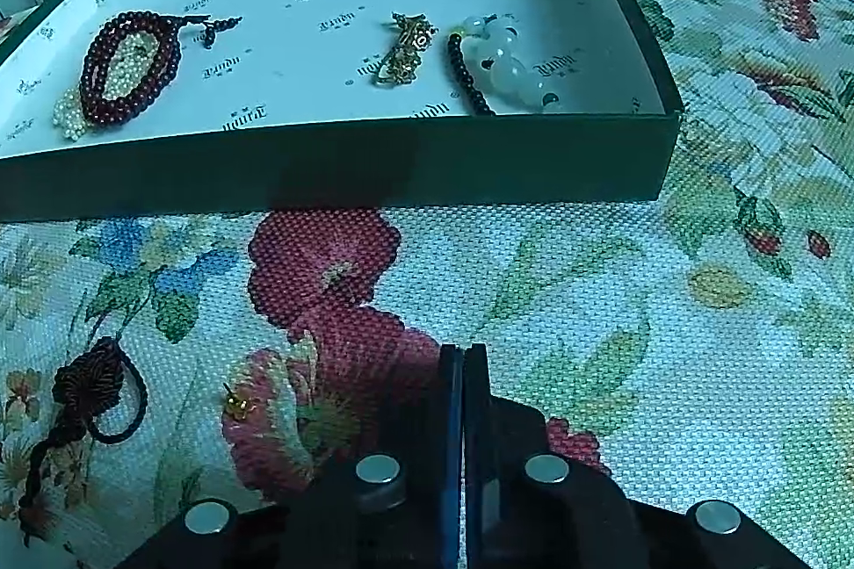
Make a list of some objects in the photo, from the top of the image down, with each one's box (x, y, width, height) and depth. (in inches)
dark red bead bracelet: [79, 11, 163, 115]; 7.7 in
gold jewelry piece: [375, 13, 61, 72]; 8.4 in
pale bead bracelet: [447, 15, 113, 100]; 8.2 in

